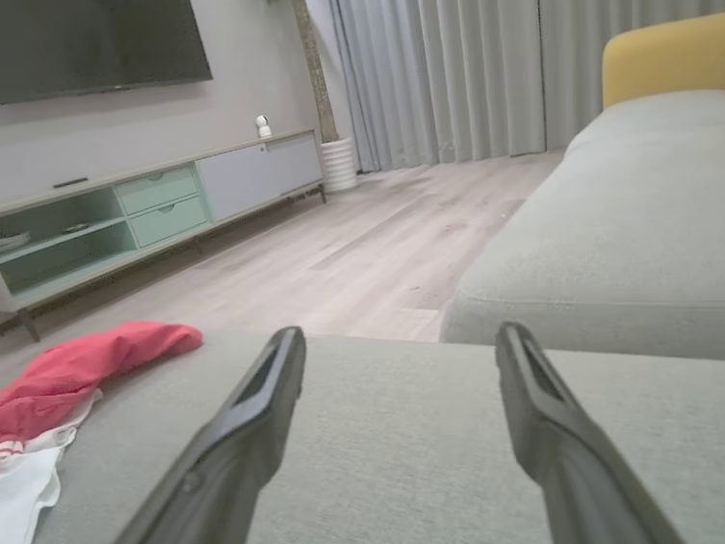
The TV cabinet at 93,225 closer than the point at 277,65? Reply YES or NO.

YES

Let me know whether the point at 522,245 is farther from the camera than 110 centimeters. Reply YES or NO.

NO

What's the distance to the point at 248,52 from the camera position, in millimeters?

That's 3313 millimeters.

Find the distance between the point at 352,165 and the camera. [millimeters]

3730 millimeters from the camera.

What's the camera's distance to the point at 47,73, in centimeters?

The depth is 218.6 centimeters.

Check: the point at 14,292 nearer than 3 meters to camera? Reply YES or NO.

YES

